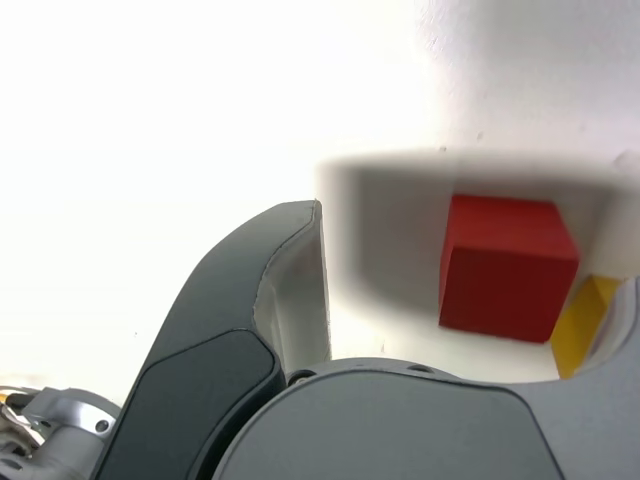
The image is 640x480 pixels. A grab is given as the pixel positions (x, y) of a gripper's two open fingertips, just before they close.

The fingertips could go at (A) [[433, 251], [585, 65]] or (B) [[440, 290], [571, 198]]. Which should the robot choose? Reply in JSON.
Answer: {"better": "B", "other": "finger_hits_object"}

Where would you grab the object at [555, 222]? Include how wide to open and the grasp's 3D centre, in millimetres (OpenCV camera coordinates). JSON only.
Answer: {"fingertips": [[425, 252], [579, 242]], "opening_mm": 57, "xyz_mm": [73, 3, 156]}

